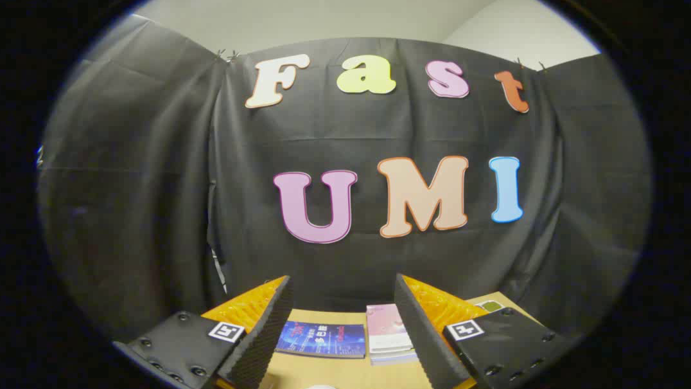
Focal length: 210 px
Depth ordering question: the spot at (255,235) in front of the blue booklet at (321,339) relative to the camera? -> no
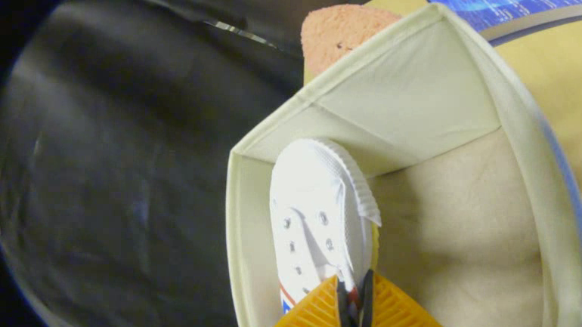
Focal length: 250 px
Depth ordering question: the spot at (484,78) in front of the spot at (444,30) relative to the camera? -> no
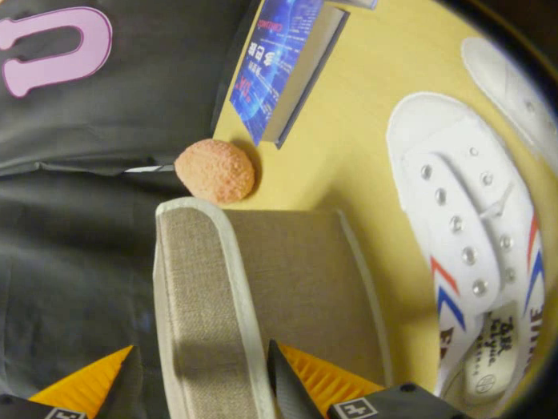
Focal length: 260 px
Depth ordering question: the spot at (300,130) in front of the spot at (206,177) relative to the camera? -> yes
